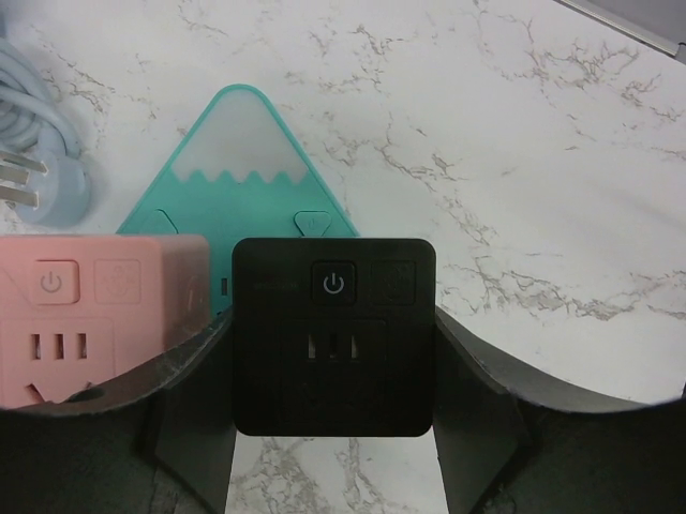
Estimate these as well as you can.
Sweeping a sheet leftward across the whole view, which ends up covered first: the pink socket cube seen at (x=93, y=305) or the black cube socket seen at (x=334, y=315)?
1) the black cube socket
2) the pink socket cube
Answer: 1)
Compared with the spot now at the image centre, does the pink socket cube seen at (x=93, y=305) slip out of the picture earlier or later when the camera turns left?
1) earlier
2) later
Answer: 2)
